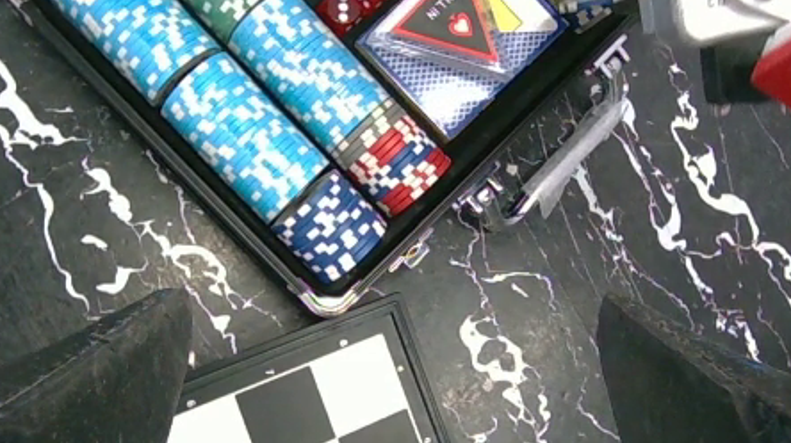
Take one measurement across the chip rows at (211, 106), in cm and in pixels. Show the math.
Physical size ≈ 3.8 cm
Edges: (182, 134), (247, 73)
Size in the image = √((247 - 182)² + (134 - 73)²) = 89 px
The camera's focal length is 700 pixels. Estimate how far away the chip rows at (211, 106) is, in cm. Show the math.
Depth = focal length × physical size / size in the image = 700 × 3.8 / 89 = 29.9 cm
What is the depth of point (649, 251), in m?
0.391
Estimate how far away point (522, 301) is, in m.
0.367
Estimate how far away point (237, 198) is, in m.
0.311
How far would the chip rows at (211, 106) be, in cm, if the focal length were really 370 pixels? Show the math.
Depth = focal length × physical size / size in the image = 370 × 3.8 / 89 = 15.8 cm
